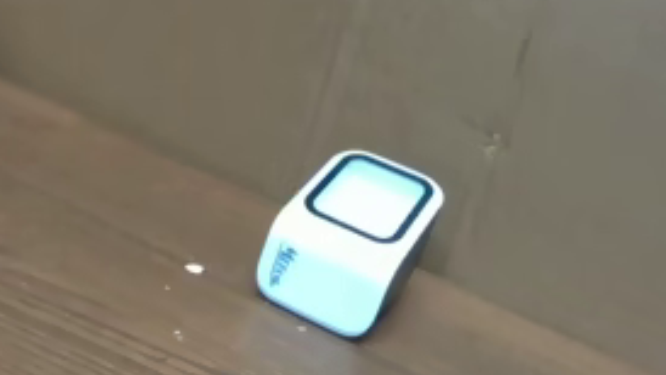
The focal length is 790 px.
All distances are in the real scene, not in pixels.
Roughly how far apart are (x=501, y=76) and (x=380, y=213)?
15.3 cm

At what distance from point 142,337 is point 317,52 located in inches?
12.30

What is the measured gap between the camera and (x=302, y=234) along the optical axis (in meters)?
0.520

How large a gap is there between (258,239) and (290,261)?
0.110 metres

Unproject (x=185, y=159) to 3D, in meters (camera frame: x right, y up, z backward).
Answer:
(-0.142, 0.026, -0.754)

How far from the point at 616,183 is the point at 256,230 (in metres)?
0.277

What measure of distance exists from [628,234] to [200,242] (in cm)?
31.8

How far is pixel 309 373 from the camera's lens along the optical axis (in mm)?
467

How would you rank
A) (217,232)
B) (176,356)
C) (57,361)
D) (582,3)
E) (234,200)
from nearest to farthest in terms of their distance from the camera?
1. (57,361)
2. (176,356)
3. (582,3)
4. (217,232)
5. (234,200)

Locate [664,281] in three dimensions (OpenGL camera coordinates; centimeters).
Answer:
(24.3, -6.9, -58.7)

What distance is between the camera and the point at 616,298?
604 mm

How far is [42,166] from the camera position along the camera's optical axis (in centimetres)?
64.1

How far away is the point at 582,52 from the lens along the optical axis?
58.0cm

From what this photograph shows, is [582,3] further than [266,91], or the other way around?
[266,91]

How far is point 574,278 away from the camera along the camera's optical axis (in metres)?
0.615

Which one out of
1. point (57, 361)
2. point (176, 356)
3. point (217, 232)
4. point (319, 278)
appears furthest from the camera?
point (217, 232)

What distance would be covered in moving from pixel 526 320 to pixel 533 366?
0.238 ft

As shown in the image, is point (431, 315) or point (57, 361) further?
point (431, 315)

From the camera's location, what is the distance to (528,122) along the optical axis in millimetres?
606

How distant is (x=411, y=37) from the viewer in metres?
0.634

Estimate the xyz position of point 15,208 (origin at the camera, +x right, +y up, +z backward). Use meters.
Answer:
(-0.230, -0.015, -0.559)

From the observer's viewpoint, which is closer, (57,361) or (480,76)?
(57,361)

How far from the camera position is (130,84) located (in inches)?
30.14
